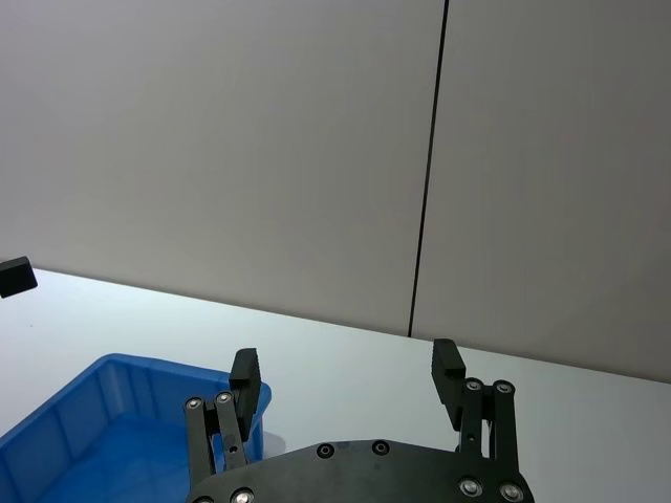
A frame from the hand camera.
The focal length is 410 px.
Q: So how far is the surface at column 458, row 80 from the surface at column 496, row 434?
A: 40.9cm
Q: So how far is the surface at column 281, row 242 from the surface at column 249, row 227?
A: 5.3cm
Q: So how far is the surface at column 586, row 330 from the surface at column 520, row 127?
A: 26.7cm
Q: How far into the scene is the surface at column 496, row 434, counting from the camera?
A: 13.4cm
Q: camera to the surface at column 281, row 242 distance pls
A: 59.1cm
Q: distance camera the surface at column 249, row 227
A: 59.8cm
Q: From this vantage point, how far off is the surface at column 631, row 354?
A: 50.5cm
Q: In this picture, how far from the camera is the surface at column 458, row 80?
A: 44.9cm
